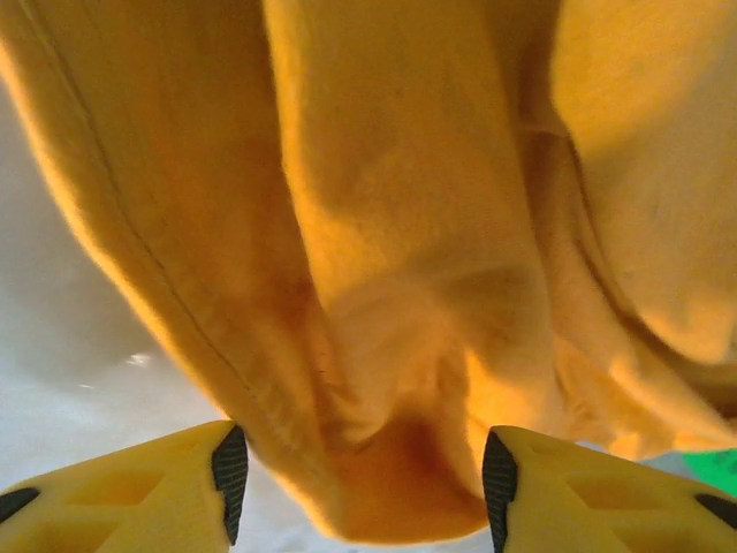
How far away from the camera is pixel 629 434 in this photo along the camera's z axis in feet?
0.574

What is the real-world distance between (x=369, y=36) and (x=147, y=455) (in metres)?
0.076

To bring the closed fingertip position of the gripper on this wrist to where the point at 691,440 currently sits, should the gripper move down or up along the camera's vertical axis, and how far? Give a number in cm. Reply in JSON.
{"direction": "down", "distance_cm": 2.8}

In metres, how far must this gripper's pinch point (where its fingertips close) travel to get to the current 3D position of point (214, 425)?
0.030

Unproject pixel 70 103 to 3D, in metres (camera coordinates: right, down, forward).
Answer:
(-0.039, -0.024, 0.060)

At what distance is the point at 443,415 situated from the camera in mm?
127

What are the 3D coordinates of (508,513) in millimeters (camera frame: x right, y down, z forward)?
(26, 41, 79)

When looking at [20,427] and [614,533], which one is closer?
[614,533]

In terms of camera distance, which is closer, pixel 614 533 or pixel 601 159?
pixel 614 533

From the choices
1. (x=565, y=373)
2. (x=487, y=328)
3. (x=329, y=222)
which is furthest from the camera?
(x=565, y=373)

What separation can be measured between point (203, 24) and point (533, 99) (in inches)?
2.50

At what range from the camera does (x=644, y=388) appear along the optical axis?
5.70 inches

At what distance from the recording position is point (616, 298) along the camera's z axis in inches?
4.99

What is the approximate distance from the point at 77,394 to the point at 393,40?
0.300 feet

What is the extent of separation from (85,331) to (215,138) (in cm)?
4.6

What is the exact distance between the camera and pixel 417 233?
3.24 inches

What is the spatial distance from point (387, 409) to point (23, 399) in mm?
81

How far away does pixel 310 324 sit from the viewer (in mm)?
100

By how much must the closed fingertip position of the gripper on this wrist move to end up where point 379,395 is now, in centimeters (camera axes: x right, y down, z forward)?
(0.4, -0.6, 1.9)

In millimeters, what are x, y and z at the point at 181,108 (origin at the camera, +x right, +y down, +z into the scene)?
(-28, -27, 70)

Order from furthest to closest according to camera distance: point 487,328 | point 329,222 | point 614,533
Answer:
point 487,328 → point 329,222 → point 614,533

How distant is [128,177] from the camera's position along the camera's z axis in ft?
0.226

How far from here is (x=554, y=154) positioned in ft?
0.335

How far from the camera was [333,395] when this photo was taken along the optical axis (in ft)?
0.359

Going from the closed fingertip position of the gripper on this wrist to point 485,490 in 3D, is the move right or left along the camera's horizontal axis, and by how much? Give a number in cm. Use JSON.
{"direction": "right", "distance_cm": 2.5}

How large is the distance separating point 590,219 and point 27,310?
12.1 cm
